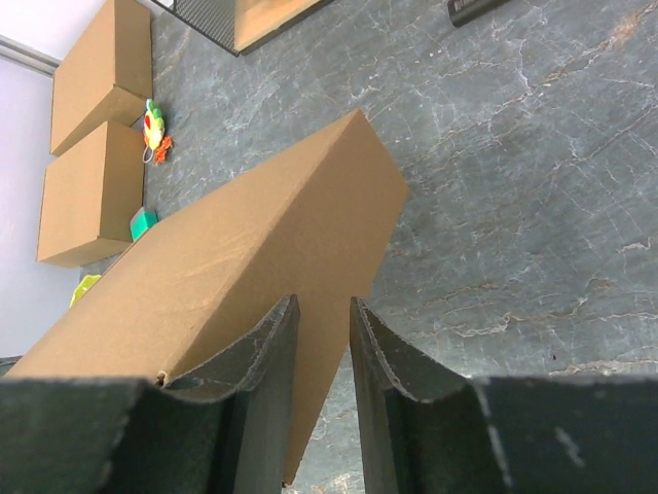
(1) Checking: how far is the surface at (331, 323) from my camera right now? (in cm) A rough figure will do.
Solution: approx. 17 cm
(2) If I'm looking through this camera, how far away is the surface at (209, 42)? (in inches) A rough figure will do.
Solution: approx. 22 in
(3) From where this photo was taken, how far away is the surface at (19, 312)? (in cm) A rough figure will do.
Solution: approx. 71 cm
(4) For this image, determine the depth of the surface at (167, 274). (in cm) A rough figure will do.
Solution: approx. 20 cm
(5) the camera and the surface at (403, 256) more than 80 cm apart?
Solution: no
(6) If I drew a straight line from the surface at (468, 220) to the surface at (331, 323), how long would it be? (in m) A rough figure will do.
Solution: approx. 0.18 m
